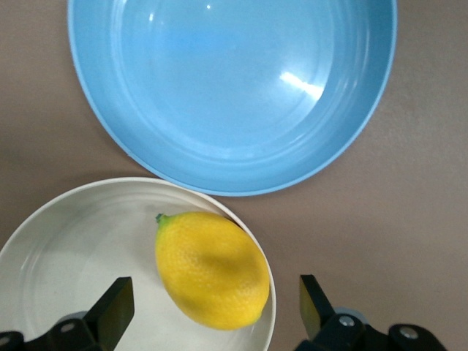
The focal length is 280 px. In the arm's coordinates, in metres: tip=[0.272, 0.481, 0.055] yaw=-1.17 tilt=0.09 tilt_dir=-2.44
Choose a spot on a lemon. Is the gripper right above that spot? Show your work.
Lemon: at (212, 268)
Where the gripper would land: (217, 278)
Offset right in the image ≈ -0.003 m
Offset up in the image ≈ 0.004 m
Image right, in the arm's axes = (cos(yaw), sin(yaw)) = (cos(-1.17), sin(-1.17)) = (0.390, -0.921)
Image up, in the arm's axes = (-sin(yaw), cos(yaw)) = (0.921, 0.390)
Move = offset right × image right + offset up × image up = -0.003 × (0.390, -0.921) + 0.004 × (0.921, 0.390) = (0.003, 0.004) m
Goal = tip + move = (0.272, 0.481) + (0.003, 0.004) = (0.275, 0.485) m
Distance to move = √(0.003² + 0.004²) = 0.005 m
Lined up (within 0.02 m)? 0.005 < 0.02, so yes
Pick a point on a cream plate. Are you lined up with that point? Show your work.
Cream plate: at (58, 249)
Where the gripper would land: (217, 278)
Offset right in the image ≈ -0.116 m
Offset up in the image ≈ 0.001 m
Image right, in the arm's axes = (cos(yaw), sin(yaw)) = (cos(-1.17), sin(-1.17)) = (0.390, -0.921)
Image up, in the arm's axes = (-sin(yaw), cos(yaw)) = (0.921, 0.390)
Move = offset right × image right + offset up × image up = -0.116 × (0.390, -0.921) + 0.001 × (0.921, 0.390) = (-0.044, 0.107) m
Goal = tip + move = (0.272, 0.481) + (-0.044, 0.107) = (0.228, 0.588) m
Distance to move = √((-0.044)² + 0.107²) = 0.116 m
Lined up (within 0.02 m)? 0.116 ≥ 0.02, so no
